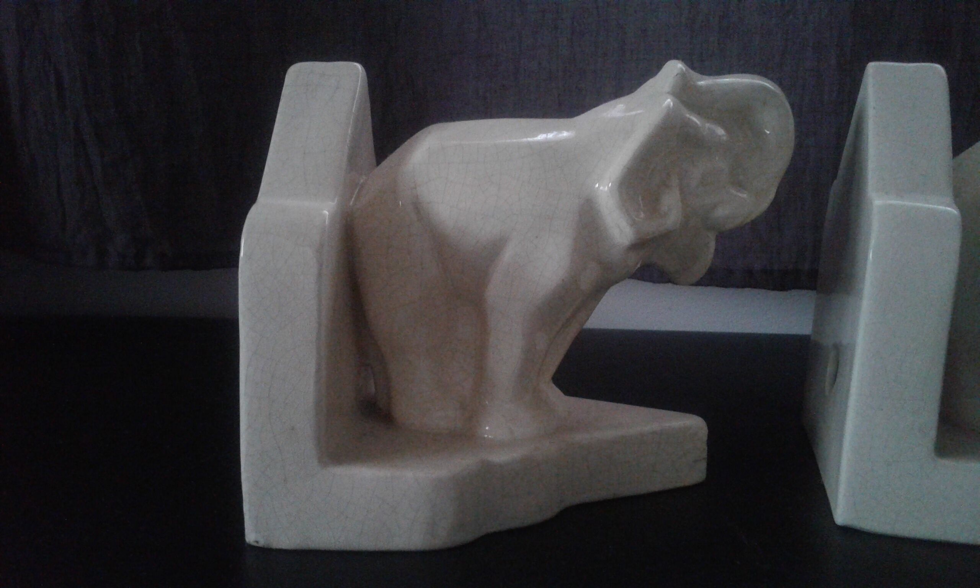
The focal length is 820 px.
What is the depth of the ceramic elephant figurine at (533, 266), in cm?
31.5
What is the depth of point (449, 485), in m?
0.260
